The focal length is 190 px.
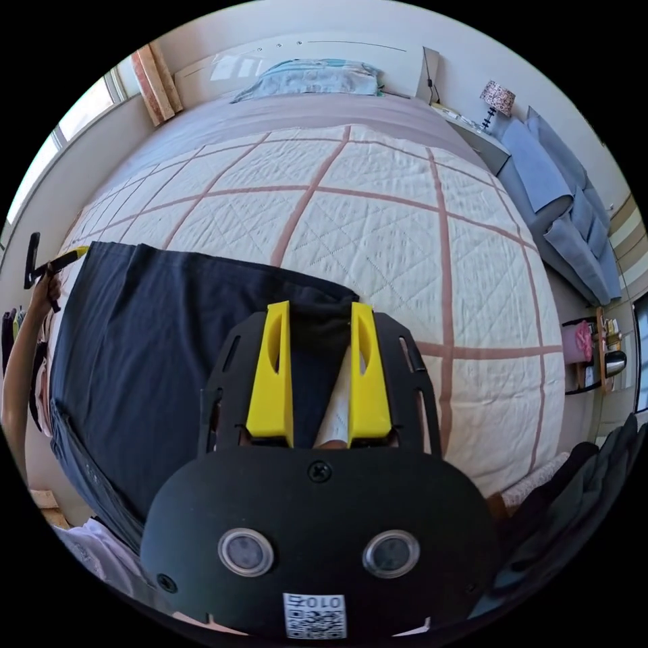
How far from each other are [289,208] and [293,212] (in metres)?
0.01

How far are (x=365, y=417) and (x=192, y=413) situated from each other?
0.512ft

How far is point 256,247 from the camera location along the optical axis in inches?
7.05

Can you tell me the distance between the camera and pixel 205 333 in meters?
0.15

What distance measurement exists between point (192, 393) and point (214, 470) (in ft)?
0.43

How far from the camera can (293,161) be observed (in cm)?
22.3

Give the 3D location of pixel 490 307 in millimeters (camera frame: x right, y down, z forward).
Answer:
(181, -26, 158)

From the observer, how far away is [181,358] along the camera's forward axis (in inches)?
5.73

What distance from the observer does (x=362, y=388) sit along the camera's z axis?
2.86 inches

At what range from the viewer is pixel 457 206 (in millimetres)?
198

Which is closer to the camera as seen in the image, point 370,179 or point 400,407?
point 400,407

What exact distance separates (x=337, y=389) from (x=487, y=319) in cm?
17.2

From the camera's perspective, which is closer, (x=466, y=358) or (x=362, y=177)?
(x=466, y=358)

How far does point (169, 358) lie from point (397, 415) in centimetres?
19.6

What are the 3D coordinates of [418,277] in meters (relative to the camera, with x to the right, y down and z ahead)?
(0.093, -0.053, 0.169)

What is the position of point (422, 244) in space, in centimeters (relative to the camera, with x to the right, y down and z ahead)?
(10.8, -9.5, 17.9)

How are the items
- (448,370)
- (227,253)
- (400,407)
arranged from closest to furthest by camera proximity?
(400,407) → (448,370) → (227,253)

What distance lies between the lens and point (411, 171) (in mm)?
217

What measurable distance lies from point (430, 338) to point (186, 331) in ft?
0.73

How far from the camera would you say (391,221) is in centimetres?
18.7

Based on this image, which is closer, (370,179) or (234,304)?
(234,304)

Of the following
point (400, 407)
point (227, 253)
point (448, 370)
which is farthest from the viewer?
point (227, 253)

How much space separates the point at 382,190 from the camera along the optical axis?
20.1cm
